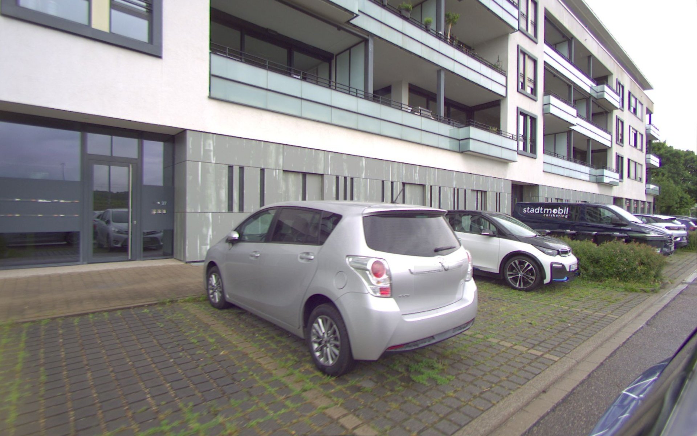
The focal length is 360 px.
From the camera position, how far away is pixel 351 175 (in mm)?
12593

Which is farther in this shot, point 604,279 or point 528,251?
point 604,279

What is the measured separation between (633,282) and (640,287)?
0.20 m

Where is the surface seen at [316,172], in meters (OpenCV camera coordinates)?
(-0.89, -1.30, 11.62)

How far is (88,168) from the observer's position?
28.1 ft

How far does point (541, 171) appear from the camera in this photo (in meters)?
23.1

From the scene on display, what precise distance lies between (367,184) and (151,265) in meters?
7.38

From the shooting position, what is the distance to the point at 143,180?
367 inches

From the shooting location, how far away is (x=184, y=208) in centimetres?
917

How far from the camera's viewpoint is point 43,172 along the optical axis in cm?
802

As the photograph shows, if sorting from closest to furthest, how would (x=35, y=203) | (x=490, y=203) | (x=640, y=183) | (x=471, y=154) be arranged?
(x=35, y=203) → (x=471, y=154) → (x=490, y=203) → (x=640, y=183)

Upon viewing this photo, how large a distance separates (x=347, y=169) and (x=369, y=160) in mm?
1111

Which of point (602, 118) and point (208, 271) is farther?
point (602, 118)

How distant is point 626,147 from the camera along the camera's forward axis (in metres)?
36.9

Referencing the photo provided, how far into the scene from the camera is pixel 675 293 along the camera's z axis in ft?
23.6

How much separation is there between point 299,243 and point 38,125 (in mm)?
8587

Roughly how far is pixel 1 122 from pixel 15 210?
83.5 inches

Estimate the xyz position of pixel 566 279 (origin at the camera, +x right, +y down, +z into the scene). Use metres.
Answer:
(4.32, 1.23, 7.00)

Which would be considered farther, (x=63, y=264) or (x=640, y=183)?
(x=640, y=183)

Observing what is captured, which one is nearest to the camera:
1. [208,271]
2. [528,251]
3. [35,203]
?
[208,271]

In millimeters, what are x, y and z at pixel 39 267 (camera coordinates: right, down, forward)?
(-6718, 1140, 7944)

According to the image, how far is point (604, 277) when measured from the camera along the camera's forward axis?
8.06 metres

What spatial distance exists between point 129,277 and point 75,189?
275 centimetres
